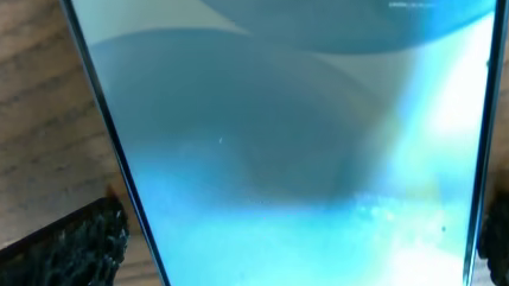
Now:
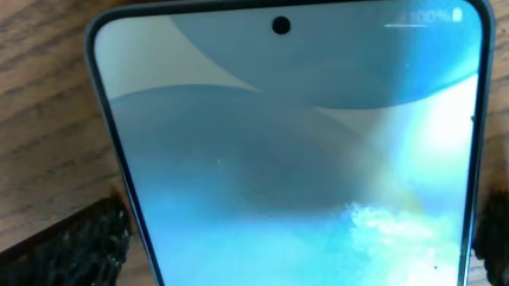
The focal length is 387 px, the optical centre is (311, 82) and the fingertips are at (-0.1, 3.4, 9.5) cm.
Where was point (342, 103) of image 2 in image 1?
[344, 48]
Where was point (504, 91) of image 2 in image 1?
out of view
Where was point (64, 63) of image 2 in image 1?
[41, 9]
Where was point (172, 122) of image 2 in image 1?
[158, 72]
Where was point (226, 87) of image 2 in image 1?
[216, 30]
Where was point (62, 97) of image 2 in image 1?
[40, 48]
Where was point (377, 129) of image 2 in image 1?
[384, 78]
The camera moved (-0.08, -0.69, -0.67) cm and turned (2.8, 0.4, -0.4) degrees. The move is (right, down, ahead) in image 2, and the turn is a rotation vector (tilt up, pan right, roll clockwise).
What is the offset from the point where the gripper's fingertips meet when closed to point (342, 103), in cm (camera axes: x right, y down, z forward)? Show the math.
In image 1: (344, 48)
Lens distortion: small
With the camera's turn undone = (344, 48) rotated by (-2.8, -0.4, 0.4) degrees = (341, 67)
Disparity in y = 67 - 103 = -36 px
Pixels from centre = 67 - 82 = -15 px
Depth = (focal length × move down - pixels from centre × move ahead) / disparity = (387 × (-0.69) - (-15) × (-0.67)) / (-36) = (-267.03 - 10.05) / (-36) = -277.08 / (-36) = 7.7 cm
Right of the camera = (x - centre x) × depth / focal length = (342 - 311) × 7.7 / 387 = 0.6 cm
Down from the camera = (y - centre y) × depth / focal length = (103 - 82) × 7.7 / 387 = 0.4 cm
Offset = (right, down, depth) - fingertips = (0.6, 0.4, 7.7) - (-0.1, 3.4, 9.5) = (0.7, -3.0, -1.8) cm
Is that point where the fingertips would close? no
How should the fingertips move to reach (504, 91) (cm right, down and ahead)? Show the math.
In image 1: out of view, so can't triangulate
Depth by eye ≈ 8.3 cm
Right of the camera = (x - centre x) × depth / focal length = (504 - 311) × 8.3 / 387 = 4.1 cm
Down from the camera = (y - centre y) × depth / focal length = (91 - 82) × 8.3 / 387 = 0.2 cm
Offset = (right, down, depth) - fingertips = (4.1, 0.2, 8.3) - (-0.1, 3.4, 9.5) = (4.2, -3.2, -1.2) cm
Is that point where the fingertips would close? no
